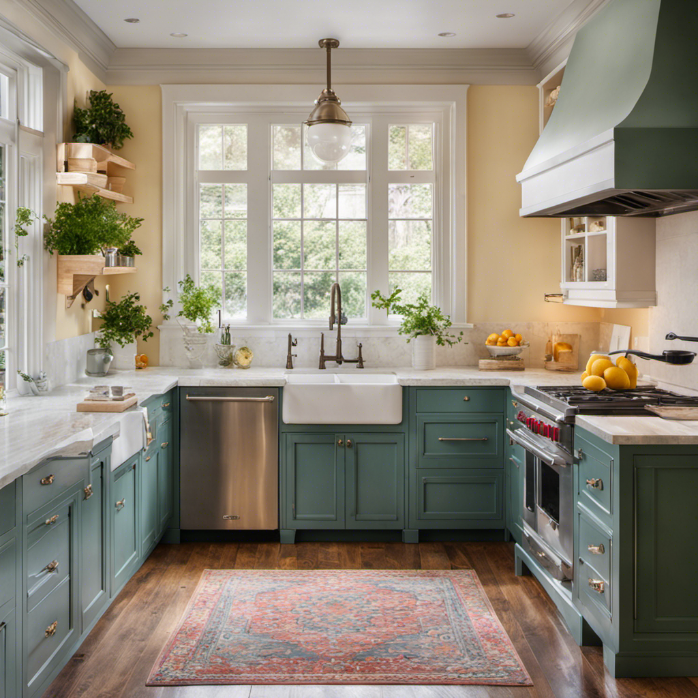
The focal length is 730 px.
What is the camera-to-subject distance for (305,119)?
4.71 meters

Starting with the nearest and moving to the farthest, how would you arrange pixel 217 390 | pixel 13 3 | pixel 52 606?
pixel 52 606 < pixel 13 3 < pixel 217 390

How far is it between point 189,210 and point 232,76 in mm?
873

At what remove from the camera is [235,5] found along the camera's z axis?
3.78 m

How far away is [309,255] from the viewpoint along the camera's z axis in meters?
4.73

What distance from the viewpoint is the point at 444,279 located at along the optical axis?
4.71 metres

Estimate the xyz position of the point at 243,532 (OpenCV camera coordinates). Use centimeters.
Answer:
(-61, 105, 422)

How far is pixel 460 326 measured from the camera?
4.65 m

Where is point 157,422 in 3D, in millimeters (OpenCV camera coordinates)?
(-977, 378, 3744)

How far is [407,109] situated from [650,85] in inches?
90.7

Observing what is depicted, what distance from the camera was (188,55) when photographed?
4516 mm

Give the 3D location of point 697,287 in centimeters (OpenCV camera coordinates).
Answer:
(160, -28, 335)

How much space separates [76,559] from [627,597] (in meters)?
1.95

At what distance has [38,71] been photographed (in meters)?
3.65

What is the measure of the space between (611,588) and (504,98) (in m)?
3.16

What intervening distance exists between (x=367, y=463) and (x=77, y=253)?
1.89 m

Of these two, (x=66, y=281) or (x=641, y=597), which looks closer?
(x=641, y=597)

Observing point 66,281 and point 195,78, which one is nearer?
point 66,281

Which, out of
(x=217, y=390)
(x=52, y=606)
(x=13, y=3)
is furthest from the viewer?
(x=217, y=390)

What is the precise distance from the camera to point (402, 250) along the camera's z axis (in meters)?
4.73

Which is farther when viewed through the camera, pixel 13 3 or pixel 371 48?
pixel 371 48

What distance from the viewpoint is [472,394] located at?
4.05 meters

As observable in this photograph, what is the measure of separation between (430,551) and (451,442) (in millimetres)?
606
